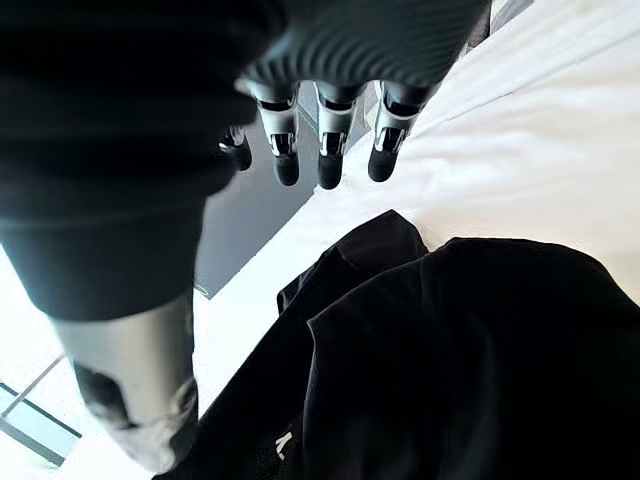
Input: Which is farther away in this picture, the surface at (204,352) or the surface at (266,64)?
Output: The surface at (204,352) lies farther out.
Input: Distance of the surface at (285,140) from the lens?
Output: 0.181 m from the camera.
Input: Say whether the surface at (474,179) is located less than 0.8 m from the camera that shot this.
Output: Yes
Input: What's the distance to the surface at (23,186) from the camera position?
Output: Maybe 0.046 m.
